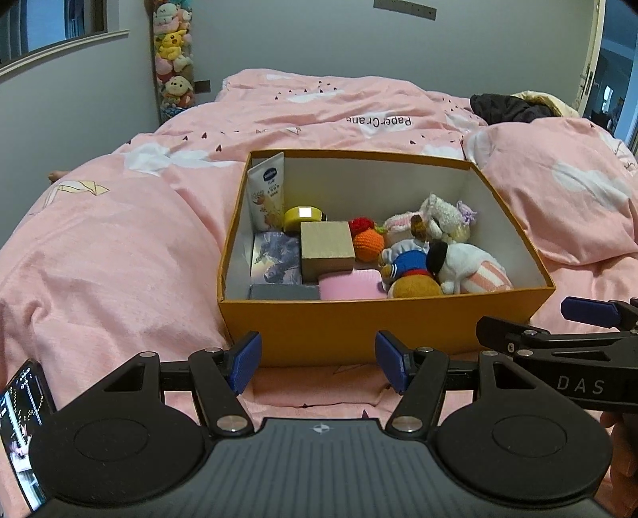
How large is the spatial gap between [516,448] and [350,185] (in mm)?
359

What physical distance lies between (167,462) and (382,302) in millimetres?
174

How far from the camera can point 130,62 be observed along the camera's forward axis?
114.1 cm

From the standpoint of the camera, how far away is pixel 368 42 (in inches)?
59.24

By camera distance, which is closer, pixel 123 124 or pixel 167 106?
pixel 123 124

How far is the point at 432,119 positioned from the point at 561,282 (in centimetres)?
60.4

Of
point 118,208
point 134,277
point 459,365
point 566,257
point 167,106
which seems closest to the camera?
point 459,365

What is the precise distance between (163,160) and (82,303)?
11.95 inches

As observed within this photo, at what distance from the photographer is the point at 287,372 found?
0.275 m

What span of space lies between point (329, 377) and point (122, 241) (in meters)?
0.223

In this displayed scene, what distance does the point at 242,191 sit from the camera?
295 mm

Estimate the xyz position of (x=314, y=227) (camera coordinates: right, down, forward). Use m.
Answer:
(-0.007, -0.046, 0.345)

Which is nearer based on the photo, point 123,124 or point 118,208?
point 118,208

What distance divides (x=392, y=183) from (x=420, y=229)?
0.092 meters

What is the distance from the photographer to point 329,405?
0.846 feet

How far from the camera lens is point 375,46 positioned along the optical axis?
1.525 meters

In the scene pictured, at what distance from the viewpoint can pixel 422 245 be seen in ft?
1.046

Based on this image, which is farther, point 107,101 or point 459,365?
point 107,101

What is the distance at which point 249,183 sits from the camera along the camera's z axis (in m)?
0.313

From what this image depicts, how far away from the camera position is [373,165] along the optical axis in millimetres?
349

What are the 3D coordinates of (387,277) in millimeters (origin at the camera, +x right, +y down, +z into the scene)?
(72, 11, 311)

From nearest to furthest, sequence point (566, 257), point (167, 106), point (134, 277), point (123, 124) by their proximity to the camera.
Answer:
point (134, 277)
point (566, 257)
point (123, 124)
point (167, 106)

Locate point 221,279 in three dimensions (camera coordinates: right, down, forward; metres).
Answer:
(-0.072, 0.010, 0.212)
